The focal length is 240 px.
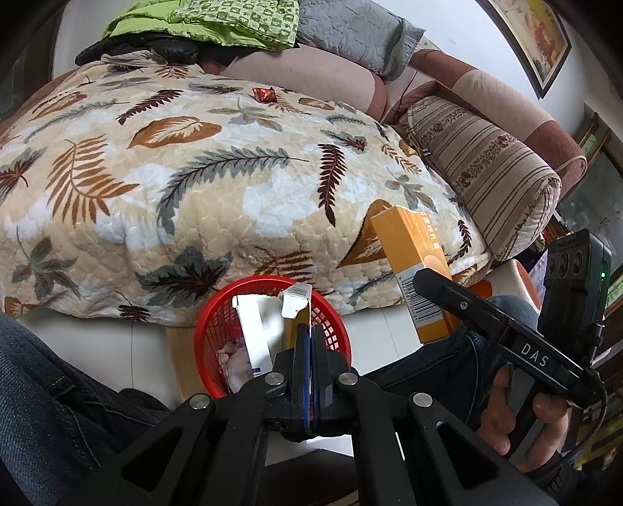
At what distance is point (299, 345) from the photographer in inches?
3.90

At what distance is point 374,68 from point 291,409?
49.37 inches

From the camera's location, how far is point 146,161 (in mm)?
229

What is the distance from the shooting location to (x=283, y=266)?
1.129 ft

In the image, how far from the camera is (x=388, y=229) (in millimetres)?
164

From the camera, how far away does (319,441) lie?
1.618 feet

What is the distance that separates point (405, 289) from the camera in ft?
0.515

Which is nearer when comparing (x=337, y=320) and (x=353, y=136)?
(x=337, y=320)

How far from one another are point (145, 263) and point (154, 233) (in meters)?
0.043

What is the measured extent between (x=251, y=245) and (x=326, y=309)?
14.2cm

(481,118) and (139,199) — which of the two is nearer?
(139,199)

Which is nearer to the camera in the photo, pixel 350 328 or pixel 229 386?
pixel 229 386

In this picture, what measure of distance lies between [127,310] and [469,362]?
505mm

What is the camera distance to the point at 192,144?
27.7 cm

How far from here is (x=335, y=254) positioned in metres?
0.357

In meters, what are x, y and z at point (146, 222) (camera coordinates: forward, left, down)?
(0.220, 0.180, -0.052)

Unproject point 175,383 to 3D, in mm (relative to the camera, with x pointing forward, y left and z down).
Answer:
(440, 300, 262)

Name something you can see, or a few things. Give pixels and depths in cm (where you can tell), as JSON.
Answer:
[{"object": "leaf-print blanket", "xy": [194, 175], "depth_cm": 25.2}, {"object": "white box", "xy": [253, 331]}, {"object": "red basket", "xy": [218, 311], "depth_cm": 30.5}, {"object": "red wrapper", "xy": [264, 94], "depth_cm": 47.9}]
